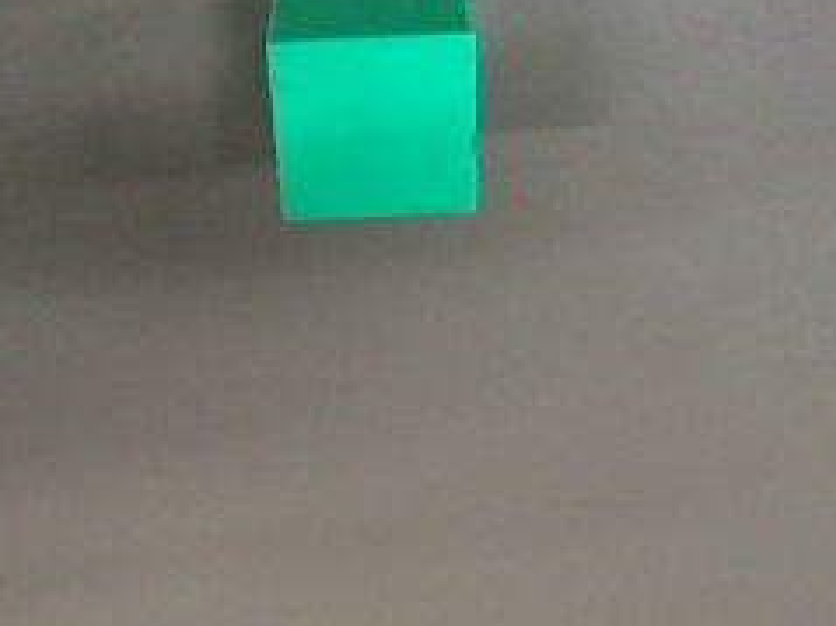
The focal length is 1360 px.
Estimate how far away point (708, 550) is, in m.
0.33
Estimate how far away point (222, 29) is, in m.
0.26
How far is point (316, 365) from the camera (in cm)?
30.2
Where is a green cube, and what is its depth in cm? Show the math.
Pixel: (376, 50)
Edge pixels: (269, 97), (479, 86)
Size in pixels = sqrt((479 - 269)**2 + (97 - 86)**2) = 210 px
Real size ~ 3.6 cm
Distance = focal length * real size / size in pixels = 1360 * 3.6 / 210 = 23.3 cm
